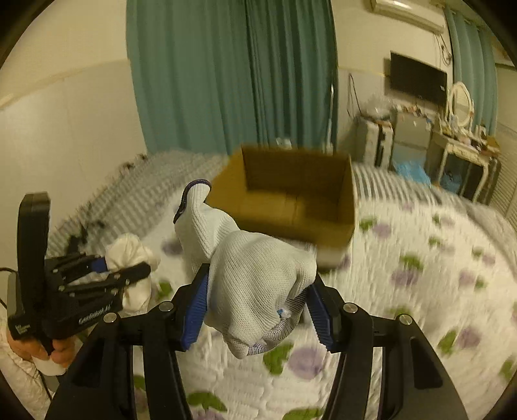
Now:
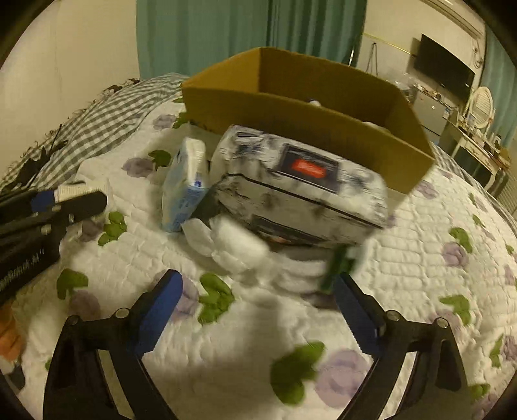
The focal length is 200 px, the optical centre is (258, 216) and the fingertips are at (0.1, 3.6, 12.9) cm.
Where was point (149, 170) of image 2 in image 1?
[180, 250]
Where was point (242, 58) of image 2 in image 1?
[231, 165]
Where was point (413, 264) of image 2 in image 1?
[364, 291]
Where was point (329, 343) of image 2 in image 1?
[297, 341]
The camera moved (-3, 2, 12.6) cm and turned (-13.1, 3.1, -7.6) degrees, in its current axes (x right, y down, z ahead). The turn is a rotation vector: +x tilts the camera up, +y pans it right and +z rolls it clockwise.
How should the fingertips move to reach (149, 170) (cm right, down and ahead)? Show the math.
In image 1: (180, 250)
Lens distortion: too large to triangulate
Estimated depth ≈ 21.4 cm
Right of the camera ≈ -13.4 cm
Down from the camera ≈ -5.7 cm
From the fingertips = (right, down, depth) − fingertips = (-13.4, -5.7, 21.4) − (0.1, 3.6, 12.9) = (-13.5, -9.3, 8.5) cm
Would closing now pinch that exact spot? no
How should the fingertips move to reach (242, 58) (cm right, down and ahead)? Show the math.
In image 1: (231, 165)
Lens distortion: too large to triangulate
Estimated depth ≈ 19.1 cm
Right of the camera ≈ -1.9 cm
Down from the camera ≈ -19.8 cm
From the fingertips = (right, down, depth) − fingertips = (-1.9, -19.8, 19.1) − (0.1, 3.6, 12.9) = (-2.0, -23.4, 6.2) cm
Would closing now pinch that exact spot? no
